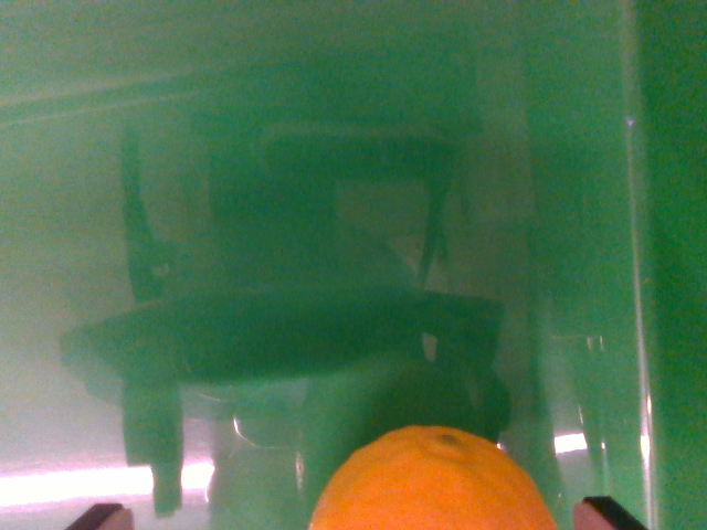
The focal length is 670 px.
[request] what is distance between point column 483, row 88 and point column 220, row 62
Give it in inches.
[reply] About 2.3 in.
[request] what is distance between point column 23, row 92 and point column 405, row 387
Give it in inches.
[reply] About 4.1 in.
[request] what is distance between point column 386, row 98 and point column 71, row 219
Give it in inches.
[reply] About 2.9 in.
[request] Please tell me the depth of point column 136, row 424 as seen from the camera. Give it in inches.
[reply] The camera is 6.2 in from point column 136, row 424.
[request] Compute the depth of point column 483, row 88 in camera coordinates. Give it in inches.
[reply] Approximately 5.9 in.
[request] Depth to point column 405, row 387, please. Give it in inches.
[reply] Its depth is about 6.4 in.
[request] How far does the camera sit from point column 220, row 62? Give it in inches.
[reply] 5.6 in from the camera.
